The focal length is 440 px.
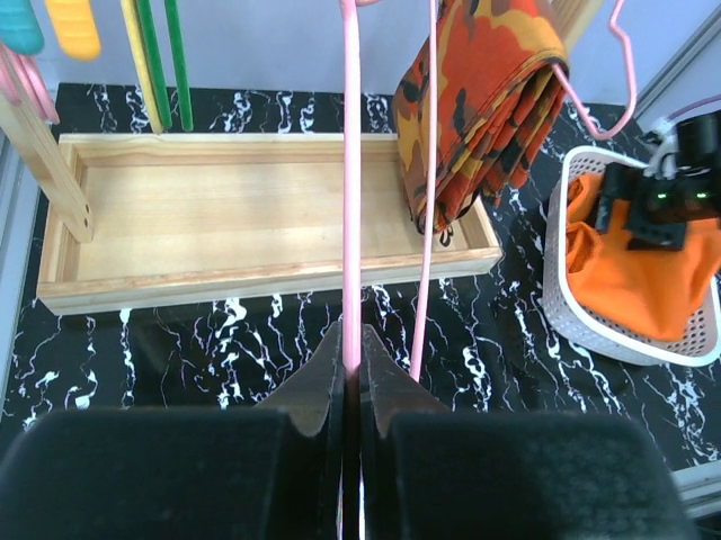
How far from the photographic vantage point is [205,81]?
722 millimetres

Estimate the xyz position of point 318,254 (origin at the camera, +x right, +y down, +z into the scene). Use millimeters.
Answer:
(-61, -27, 608)

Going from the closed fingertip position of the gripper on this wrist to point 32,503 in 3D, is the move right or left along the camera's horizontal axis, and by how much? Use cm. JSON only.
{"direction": "left", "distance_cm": 2.1}

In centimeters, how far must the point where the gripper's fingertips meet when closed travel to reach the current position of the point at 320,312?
42.7

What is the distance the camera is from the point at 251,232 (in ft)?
1.984

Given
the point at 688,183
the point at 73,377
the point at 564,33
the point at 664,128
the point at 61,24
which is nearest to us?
the point at 61,24

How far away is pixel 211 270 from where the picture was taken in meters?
0.517

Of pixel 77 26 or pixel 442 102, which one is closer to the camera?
pixel 77 26

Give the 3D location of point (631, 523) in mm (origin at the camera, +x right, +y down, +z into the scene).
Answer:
(18, 17, 29)

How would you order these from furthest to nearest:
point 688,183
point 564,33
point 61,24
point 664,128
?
point 664,128 > point 688,183 > point 564,33 > point 61,24

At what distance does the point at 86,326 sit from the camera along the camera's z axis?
50.4 cm

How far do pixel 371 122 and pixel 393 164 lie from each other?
109 millimetres

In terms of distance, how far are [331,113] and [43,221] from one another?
463 millimetres

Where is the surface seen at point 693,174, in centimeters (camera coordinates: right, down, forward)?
(39.9, -12.0, 52.3)

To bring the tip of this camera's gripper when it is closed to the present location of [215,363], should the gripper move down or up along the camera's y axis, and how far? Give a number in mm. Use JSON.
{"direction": "down", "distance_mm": 86}

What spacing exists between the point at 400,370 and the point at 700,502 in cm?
6.9

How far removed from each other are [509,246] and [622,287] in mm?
167

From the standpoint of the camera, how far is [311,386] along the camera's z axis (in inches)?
3.50

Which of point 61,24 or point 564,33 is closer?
point 61,24

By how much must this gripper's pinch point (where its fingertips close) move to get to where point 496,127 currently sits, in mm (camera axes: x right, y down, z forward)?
(123, -151, 245)

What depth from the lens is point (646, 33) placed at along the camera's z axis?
812mm

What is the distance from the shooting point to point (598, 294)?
59.3 cm

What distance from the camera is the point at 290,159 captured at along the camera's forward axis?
0.669m

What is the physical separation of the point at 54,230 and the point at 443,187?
1.451 ft

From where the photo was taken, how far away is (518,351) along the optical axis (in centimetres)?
60.4

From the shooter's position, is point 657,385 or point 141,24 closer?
point 141,24
